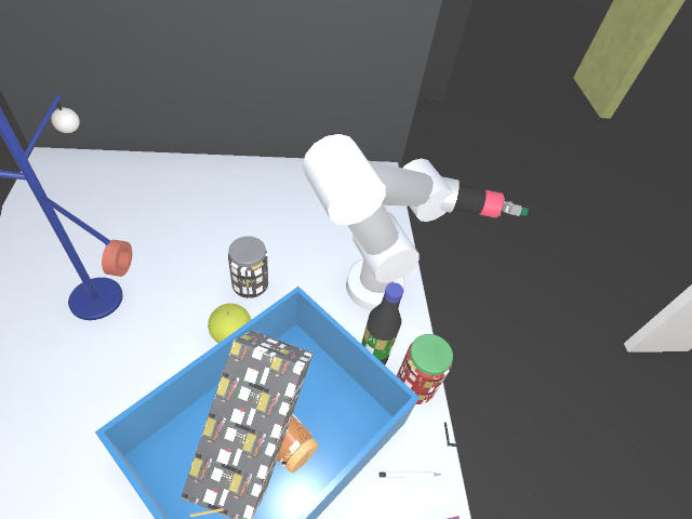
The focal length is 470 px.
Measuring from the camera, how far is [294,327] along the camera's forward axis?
974mm

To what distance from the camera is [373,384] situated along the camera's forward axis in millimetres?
863

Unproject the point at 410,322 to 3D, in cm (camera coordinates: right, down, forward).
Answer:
(13.8, 13.6, 101.5)

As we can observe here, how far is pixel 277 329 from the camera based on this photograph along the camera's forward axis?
92.6 cm

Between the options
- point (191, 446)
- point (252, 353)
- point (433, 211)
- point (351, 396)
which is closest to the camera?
point (252, 353)

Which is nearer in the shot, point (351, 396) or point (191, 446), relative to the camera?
point (191, 446)

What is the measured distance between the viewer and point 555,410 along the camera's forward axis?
1.67 metres

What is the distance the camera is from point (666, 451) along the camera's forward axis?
161.6cm

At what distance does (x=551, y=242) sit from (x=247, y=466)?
1.90 metres

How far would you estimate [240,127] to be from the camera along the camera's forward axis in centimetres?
122.4

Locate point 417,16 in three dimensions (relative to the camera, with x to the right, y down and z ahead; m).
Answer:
(0.157, -0.531, 1.034)

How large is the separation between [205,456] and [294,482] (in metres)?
0.18

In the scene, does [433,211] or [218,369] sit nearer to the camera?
[218,369]

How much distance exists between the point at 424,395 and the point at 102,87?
1002mm

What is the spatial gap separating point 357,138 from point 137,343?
747 millimetres

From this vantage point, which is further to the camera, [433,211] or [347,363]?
[433,211]

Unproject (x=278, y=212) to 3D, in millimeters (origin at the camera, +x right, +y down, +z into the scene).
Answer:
(-168, -117, 1177)

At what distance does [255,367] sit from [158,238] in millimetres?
546

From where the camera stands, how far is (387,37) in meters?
1.06

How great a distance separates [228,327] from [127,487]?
0.30 meters

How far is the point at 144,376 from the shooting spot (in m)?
0.88

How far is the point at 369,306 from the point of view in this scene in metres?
1.01

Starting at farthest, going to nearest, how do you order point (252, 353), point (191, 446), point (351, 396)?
point (351, 396) > point (191, 446) > point (252, 353)
